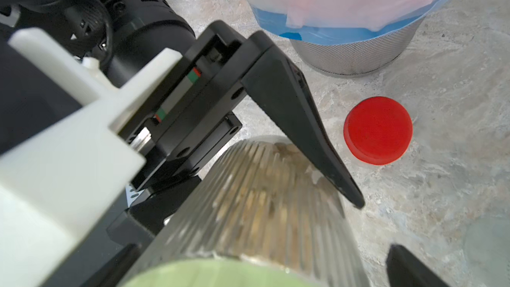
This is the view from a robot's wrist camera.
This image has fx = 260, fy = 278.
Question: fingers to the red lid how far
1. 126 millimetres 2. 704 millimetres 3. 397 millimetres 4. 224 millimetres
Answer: 4.

